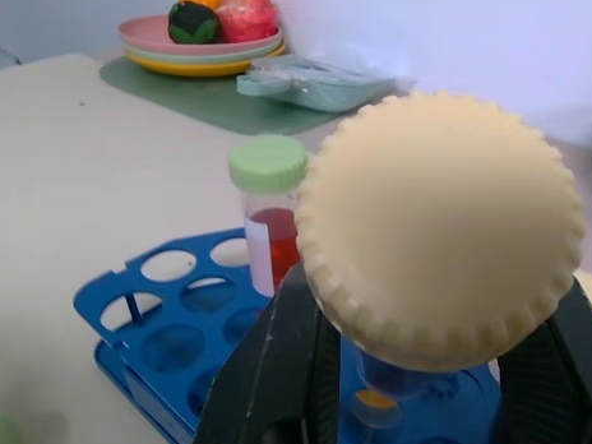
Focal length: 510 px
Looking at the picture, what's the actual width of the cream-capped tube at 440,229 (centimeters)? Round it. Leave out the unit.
4
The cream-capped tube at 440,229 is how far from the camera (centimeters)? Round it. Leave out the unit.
6
